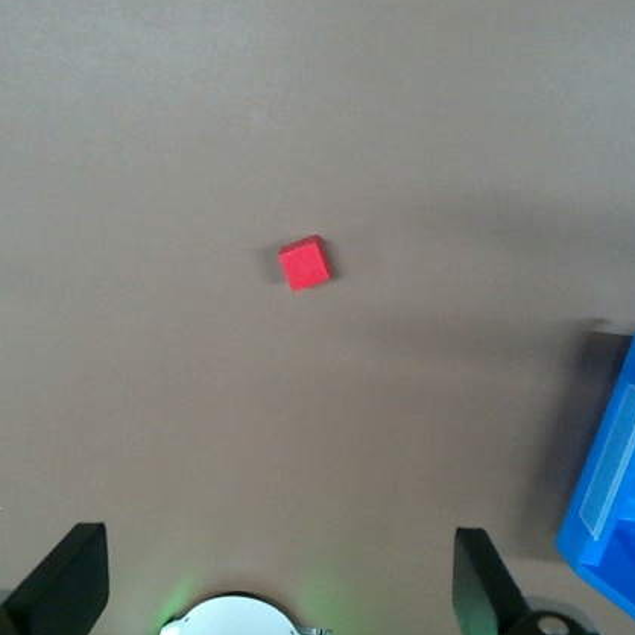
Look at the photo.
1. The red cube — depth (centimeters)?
About 51.4 cm
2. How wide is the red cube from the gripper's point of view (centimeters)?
About 3.9 cm
